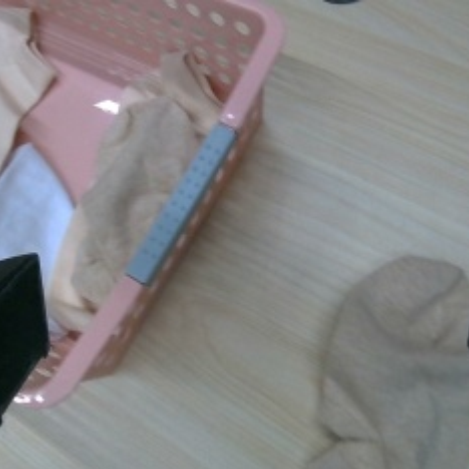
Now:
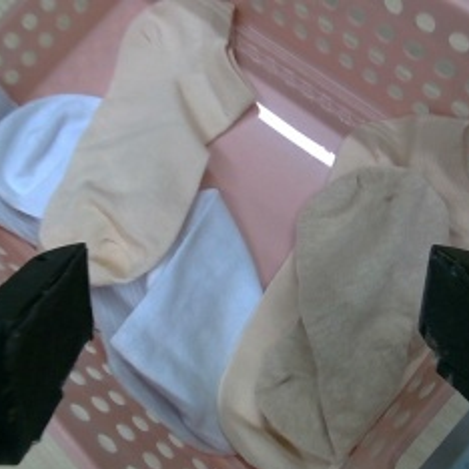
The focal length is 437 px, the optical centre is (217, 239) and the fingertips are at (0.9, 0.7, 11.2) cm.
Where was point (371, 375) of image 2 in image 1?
[142, 238]
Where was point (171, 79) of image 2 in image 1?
out of view
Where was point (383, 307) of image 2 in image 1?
[144, 188]
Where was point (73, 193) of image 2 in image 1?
out of view
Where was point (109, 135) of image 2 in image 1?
out of view
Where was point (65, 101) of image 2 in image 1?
out of view
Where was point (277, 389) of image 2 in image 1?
[85, 271]
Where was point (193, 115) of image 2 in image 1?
[9, 95]
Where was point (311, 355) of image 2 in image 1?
[107, 239]
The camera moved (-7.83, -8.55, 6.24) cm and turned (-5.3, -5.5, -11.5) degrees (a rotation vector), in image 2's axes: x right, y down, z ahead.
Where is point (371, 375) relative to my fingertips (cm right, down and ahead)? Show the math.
In image 1: (142, 238)
Lens distortion: small
Corrected for the turn = (142, 238) rotated by (5.3, 5.5, 11.5) degrees = (190, 187)
Disparity in y = 187 - 375 = -188 px
Pixels from centre = 187 - 239 = -52 px
Depth = (focal length * move down - pixels from centre * move ahead) / disparity = (437 * (-8.55) - (-52) * 6.24) / (-188) = (-3736.35 - (-324.48)) / (-188) = -3411.87 / (-188) = 18.1 cm
Right of the camera = (x - centre x) * depth / focal length = (371 - 217) * 18.1 / 437 = 6.4 cm
Down from the camera = (y - centre y) * depth / focal length = (375 - 239) * 18.1 / 437 = 5.6 cm
From the fingertips = (right, down, depth) - fingertips = (6.4, 5.6, 18.1) - (0.9, 0.7, 11.2) = (5.5, 4.9, 6.9) cm
Between the fingers? no
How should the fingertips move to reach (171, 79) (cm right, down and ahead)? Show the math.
In image 1: out of view, so can't triangulate
Depth ~ 25.1 cm
Right of the camera = (x - centre x) * depth / focal length = (171 - 217) * 25.1 / 437 = -2.6 cm
Down from the camera = (y - centre y) * depth / focal length = (79 - 239) * 25.1 / 437 = -9.2 cm
From the fingertips = (right, down, depth) - fingertips = (-2.6, -9.2, 25.1) - (0.9, 0.7, 11.2) = (-3.5, -9.9, 13.9) cm
Between the fingers? no
